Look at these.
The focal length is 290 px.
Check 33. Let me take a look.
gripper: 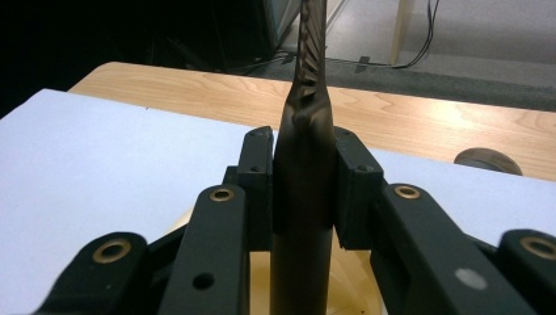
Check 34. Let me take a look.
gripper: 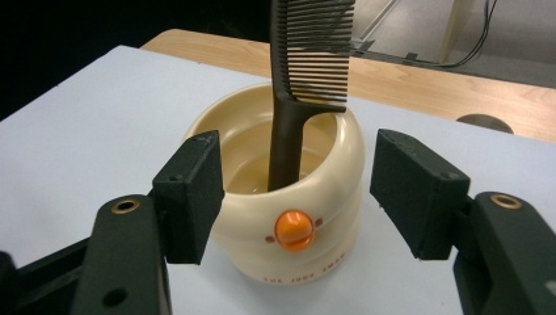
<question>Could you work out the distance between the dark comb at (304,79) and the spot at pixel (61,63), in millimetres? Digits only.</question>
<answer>1041</answer>
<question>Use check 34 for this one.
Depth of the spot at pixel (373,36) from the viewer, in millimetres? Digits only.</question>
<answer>1622</answer>
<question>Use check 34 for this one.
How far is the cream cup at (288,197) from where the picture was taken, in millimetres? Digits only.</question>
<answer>123</answer>
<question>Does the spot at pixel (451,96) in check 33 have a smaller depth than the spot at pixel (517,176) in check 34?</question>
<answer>No.</answer>
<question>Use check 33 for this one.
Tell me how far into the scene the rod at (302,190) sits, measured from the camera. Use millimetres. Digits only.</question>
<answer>87</answer>
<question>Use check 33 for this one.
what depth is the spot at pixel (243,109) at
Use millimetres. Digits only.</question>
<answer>338</answer>
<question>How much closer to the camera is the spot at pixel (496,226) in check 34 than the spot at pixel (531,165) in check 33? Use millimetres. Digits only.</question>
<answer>177</answer>
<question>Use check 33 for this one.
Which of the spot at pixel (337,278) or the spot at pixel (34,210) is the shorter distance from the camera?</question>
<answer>spot at pixel (337,278)</answer>
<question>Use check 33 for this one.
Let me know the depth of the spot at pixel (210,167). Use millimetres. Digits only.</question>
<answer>263</answer>
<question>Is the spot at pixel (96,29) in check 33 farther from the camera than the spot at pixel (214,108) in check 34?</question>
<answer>Yes.</answer>
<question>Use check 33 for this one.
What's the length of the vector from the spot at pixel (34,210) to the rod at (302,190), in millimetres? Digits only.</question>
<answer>294</answer>
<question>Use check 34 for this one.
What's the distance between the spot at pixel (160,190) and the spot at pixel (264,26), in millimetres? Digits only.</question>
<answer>1419</answer>
